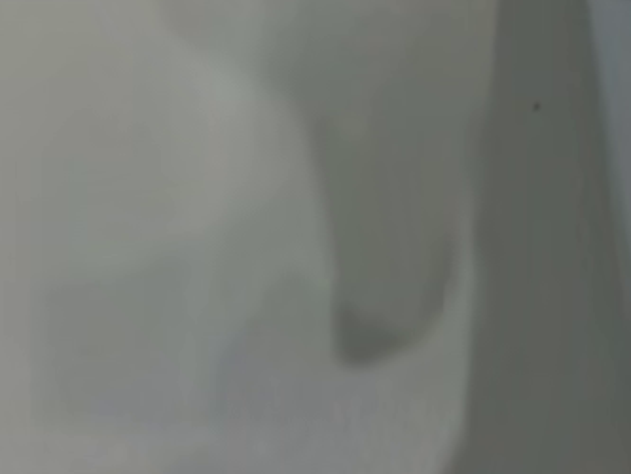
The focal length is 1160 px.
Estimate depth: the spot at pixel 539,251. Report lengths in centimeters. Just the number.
23
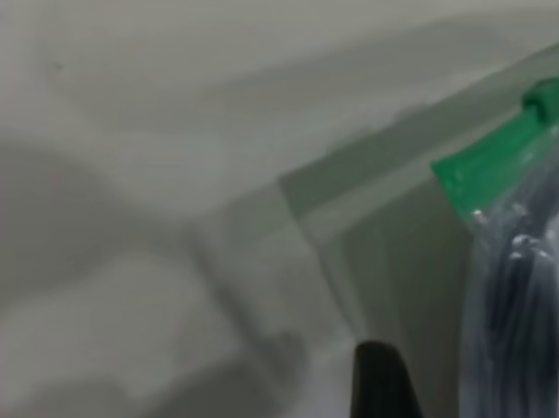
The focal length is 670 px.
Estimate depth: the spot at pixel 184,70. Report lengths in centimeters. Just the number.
14
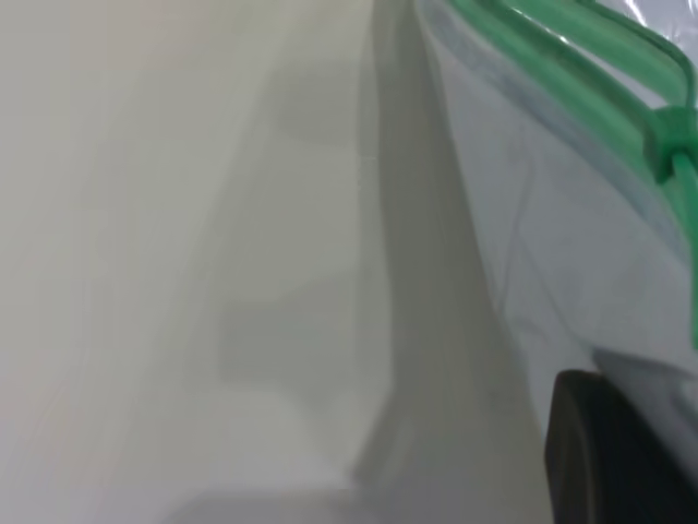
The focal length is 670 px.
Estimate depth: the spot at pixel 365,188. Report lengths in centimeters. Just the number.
25
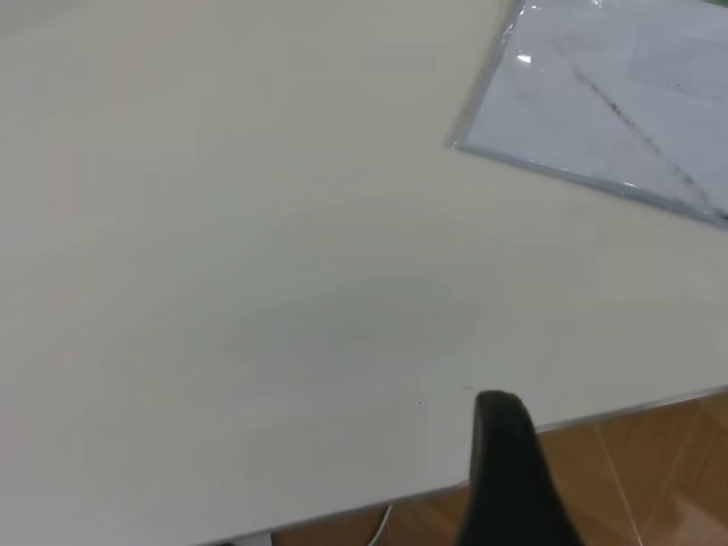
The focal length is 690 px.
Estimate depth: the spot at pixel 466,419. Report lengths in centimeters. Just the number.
47
